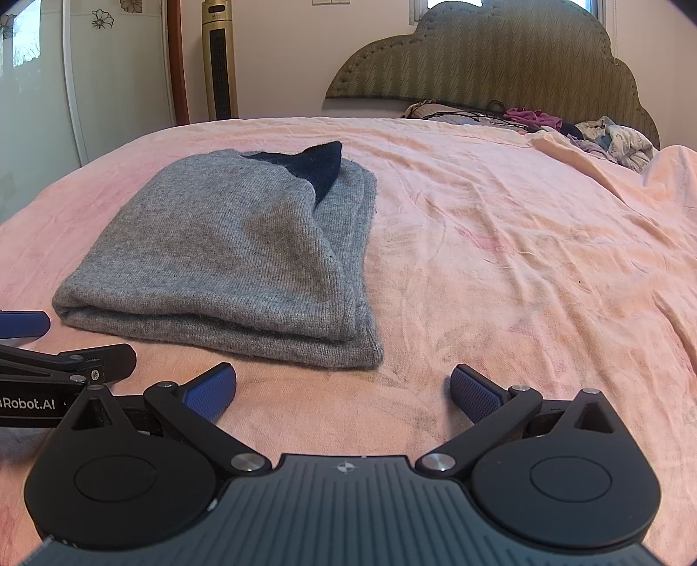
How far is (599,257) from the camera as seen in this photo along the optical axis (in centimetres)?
24.0

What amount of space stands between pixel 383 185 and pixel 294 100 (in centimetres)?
134.9

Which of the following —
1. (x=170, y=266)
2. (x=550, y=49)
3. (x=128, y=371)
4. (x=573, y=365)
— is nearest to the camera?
(x=128, y=371)

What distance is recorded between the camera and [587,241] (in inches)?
10.40

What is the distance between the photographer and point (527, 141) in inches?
24.71

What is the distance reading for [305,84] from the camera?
1314 mm

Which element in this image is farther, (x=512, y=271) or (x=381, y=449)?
(x=512, y=271)

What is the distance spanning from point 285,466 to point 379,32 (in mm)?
1645

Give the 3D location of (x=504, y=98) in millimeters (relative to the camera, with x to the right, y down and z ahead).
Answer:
(777, -973, 1283)

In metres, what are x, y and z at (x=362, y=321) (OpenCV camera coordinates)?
(0.006, 0.014, 0.155)

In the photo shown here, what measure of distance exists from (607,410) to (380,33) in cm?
163.2

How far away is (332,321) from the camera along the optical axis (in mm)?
149

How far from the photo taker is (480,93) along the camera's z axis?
4.211ft

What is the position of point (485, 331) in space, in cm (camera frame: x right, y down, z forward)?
(7.4, 2.2, 16.5)

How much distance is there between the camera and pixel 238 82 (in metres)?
1.284

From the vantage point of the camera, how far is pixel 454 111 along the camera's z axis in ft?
3.832

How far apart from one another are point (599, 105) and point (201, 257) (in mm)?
2070

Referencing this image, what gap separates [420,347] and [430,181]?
0.847 ft

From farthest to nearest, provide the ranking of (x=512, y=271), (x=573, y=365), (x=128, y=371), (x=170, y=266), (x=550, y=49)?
(x=550, y=49) > (x=512, y=271) > (x=170, y=266) > (x=573, y=365) > (x=128, y=371)

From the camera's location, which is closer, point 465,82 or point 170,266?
point 170,266

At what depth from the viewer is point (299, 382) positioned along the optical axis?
14.6 cm

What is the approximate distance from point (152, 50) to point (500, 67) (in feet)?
5.468

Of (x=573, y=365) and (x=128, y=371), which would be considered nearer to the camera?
(x=128, y=371)
